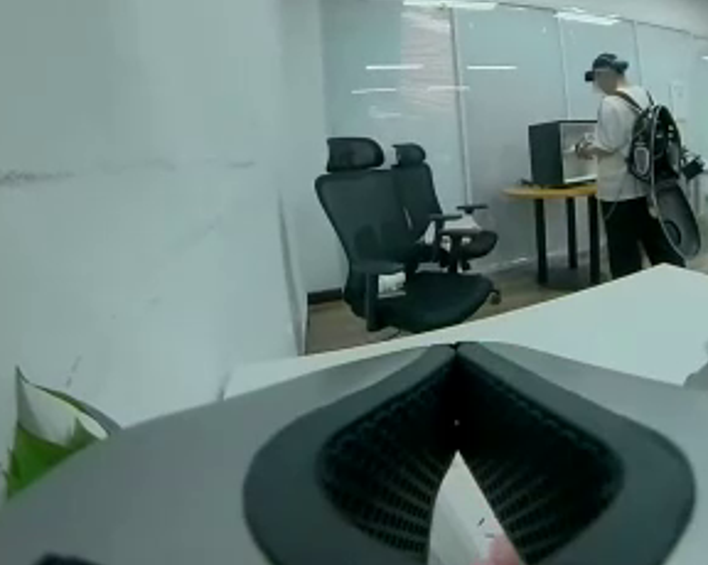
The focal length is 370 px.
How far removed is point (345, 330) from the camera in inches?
98.64

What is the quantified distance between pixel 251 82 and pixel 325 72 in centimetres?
160.3

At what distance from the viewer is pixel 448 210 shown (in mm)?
2952

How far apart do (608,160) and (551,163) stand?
0.604m

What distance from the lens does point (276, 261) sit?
153.5 cm

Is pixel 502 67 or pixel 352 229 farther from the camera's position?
pixel 502 67

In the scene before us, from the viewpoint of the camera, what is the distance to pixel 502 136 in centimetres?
279.2

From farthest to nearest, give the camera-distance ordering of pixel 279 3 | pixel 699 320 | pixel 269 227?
pixel 279 3 > pixel 269 227 > pixel 699 320

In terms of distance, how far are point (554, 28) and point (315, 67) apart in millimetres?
2256

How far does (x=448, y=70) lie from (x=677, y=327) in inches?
109.59

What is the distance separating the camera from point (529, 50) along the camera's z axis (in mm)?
2557

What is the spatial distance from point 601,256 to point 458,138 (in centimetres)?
164.0

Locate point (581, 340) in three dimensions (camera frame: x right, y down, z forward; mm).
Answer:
(342, 107, 519)

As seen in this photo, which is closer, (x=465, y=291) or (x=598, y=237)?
(x=465, y=291)

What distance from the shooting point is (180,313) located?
491 mm

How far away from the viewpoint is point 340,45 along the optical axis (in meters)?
2.421

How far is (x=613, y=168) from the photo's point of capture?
166.1 cm

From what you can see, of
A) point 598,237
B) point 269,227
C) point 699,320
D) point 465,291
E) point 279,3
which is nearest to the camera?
point 699,320

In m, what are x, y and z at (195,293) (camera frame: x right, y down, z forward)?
(-0.230, 0.022, 0.557)

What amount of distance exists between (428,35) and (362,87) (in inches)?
28.28

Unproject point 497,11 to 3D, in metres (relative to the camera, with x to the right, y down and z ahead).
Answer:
(1.162, -2.298, 2.418)

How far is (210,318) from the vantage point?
0.612 meters

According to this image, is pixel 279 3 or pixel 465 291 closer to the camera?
pixel 465 291
